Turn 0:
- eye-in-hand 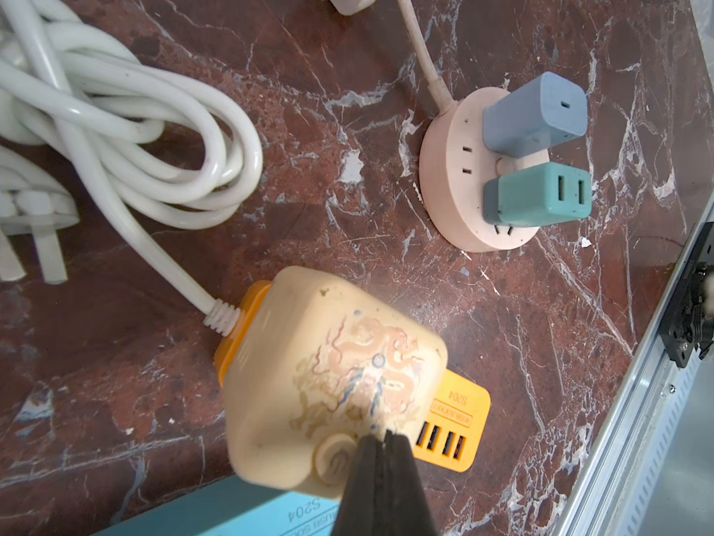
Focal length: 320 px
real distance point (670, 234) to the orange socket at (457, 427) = 40.2 centimetres
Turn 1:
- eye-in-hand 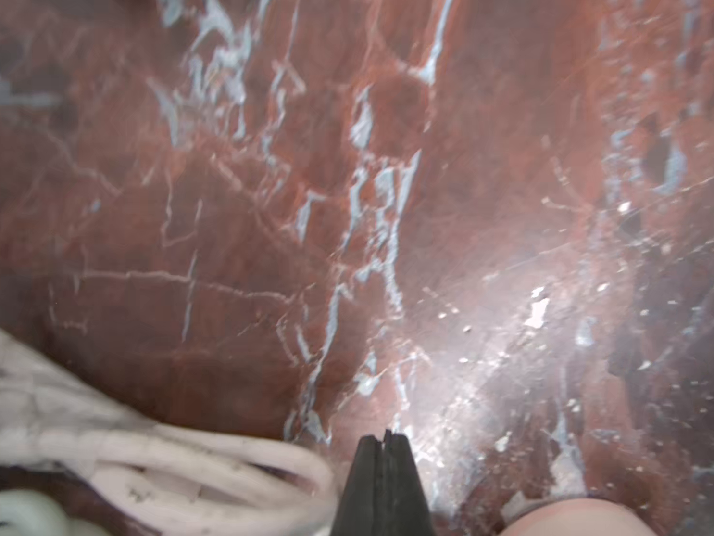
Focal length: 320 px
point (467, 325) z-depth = 11.8 centimetres
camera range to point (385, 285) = 11.5 centimetres
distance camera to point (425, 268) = 11.6 centimetres
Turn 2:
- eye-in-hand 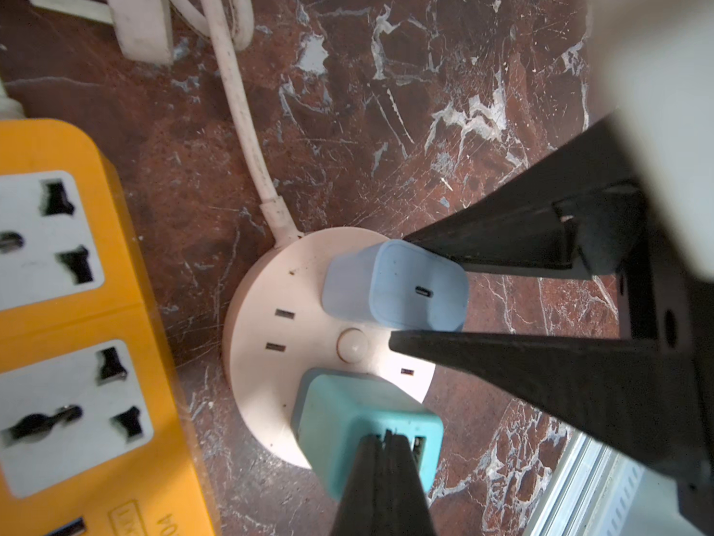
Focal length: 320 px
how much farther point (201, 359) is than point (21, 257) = 4.7 centimetres
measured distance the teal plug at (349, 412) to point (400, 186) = 13.1 centimetres
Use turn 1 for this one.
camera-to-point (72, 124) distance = 10.6 centimetres
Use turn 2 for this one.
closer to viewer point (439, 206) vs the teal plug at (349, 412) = The teal plug at (349, 412)
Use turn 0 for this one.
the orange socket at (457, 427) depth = 19.0 centimetres
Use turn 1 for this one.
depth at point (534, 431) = 12.4 centimetres
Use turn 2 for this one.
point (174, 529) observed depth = 11.5 centimetres
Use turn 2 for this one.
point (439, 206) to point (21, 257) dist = 18.5 centimetres
